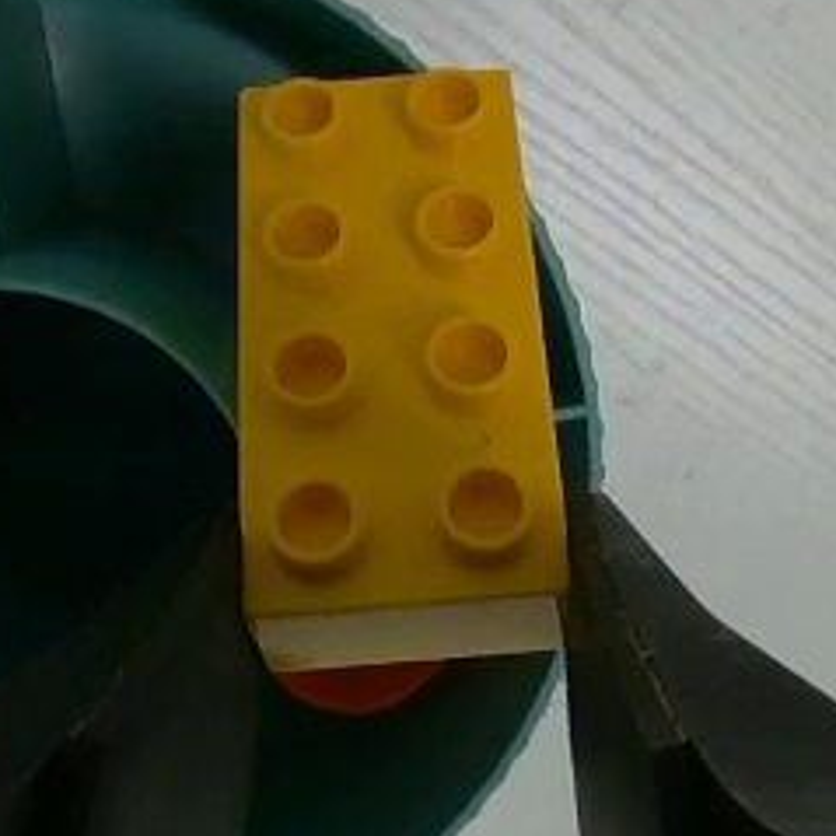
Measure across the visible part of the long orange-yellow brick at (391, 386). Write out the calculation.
True size ≈ 3.1 cm
Edge pixels: (239, 396), (546, 376)
Size in the image = √((546 - 239)² + (396 - 376)²) = 308 px
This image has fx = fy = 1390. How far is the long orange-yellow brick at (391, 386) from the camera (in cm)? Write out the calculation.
Depth = focal length · true size / size in the image = 1390 · 3.1 / 308 = 14.0 cm
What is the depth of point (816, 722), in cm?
8.5
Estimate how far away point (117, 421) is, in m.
0.252
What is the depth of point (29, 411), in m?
0.250
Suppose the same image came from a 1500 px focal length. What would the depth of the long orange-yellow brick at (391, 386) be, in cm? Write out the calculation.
Depth = focal length · true size / size in the image = 1500 · 3.1 / 308 = 15.1 cm
